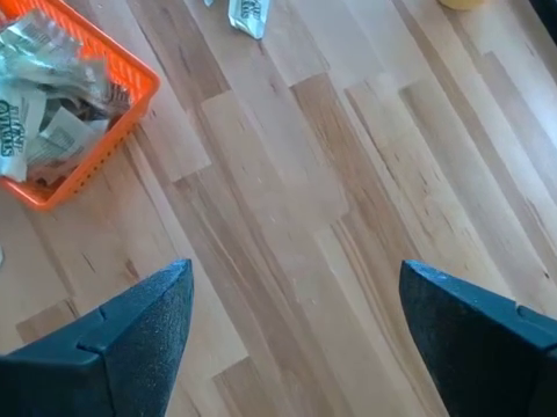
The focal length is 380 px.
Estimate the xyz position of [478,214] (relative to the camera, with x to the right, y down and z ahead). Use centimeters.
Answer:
(17.8, 0.6, 34.0)

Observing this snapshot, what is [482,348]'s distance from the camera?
0.074 m

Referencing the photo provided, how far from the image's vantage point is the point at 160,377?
81 millimetres

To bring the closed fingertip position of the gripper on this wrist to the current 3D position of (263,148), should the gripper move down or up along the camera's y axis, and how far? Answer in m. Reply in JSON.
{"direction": "up", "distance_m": 0.068}

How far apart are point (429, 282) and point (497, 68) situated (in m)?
0.360

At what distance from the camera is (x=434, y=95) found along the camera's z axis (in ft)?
1.148

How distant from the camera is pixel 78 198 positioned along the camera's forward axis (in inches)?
10.83

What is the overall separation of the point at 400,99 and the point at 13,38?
0.299 m

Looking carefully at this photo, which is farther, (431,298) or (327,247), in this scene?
(327,247)

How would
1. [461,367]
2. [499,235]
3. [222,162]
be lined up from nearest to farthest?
1. [461,367]
2. [222,162]
3. [499,235]

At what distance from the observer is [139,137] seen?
0.291 metres

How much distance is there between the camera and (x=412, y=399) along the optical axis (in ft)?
0.993

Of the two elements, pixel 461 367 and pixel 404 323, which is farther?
pixel 404 323

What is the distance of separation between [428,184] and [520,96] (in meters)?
0.137

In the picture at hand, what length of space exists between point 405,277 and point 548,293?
12.59 inches

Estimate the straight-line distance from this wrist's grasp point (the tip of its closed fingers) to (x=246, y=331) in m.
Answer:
0.194

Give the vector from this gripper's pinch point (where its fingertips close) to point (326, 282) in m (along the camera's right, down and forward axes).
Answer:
(0.031, 0.040, 0.194)

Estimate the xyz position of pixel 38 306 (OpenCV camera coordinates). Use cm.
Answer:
(-16.9, 6.9, 25.9)

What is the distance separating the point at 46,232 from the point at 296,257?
187mm

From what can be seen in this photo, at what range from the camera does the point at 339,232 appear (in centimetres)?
31.2

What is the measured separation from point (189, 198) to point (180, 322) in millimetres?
207

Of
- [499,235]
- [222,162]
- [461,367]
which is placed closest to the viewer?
[461,367]

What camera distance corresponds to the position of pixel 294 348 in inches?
11.43

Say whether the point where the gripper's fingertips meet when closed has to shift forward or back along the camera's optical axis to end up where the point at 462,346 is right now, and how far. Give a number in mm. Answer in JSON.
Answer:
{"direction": "back", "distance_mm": 30}

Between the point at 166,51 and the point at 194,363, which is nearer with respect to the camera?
the point at 194,363

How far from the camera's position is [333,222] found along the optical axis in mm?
312

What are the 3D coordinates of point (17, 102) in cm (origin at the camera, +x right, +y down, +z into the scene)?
(-15.8, -6.4, 22.1)
